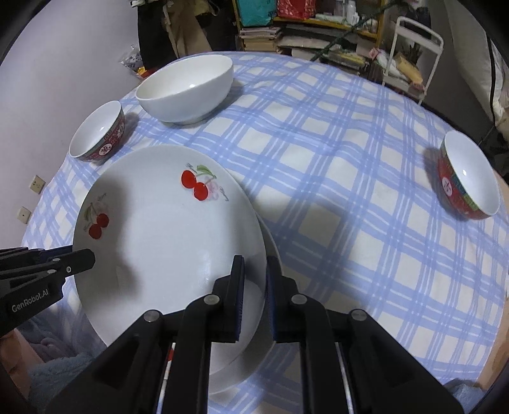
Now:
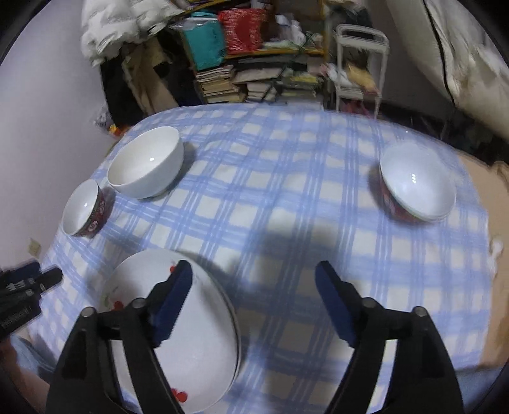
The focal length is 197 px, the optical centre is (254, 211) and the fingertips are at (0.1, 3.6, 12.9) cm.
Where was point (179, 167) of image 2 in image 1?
[222, 99]
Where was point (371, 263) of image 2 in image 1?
[422, 243]
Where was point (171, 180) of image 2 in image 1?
[211, 110]
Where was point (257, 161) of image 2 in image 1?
[313, 109]
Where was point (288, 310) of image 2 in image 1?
[337, 274]
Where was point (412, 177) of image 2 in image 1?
[463, 171]
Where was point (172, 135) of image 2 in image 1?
[221, 62]
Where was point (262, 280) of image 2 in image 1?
[315, 234]
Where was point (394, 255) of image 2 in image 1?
[442, 241]
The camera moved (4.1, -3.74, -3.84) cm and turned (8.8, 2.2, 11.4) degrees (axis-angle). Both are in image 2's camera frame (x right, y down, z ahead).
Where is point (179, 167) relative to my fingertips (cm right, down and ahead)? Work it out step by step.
In image 1: (222, 99)
Lens distortion: too large to triangulate
Estimated depth: about 27.2 cm
Right of the camera: about -11.1 cm
Down from the camera: about -6.5 cm
Offset = (right, down, depth) - fingertips = (-11.1, -6.5, 27.2) - (0.1, 3.6, 12.9) = (-11.2, -10.1, 14.3) cm
Between the fingers? no
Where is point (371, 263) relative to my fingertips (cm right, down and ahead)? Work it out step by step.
In image 1: (422, 243)
Lens distortion: too large to triangulate
Estimated depth: about 18.2 cm
Right of the camera: about 12.9 cm
Down from the camera: about 5.6 cm
Offset = (right, down, depth) - fingertips = (12.9, 5.6, 18.2) - (0.1, 3.6, 12.9) = (12.8, 2.0, 5.3) cm
Between the fingers? no
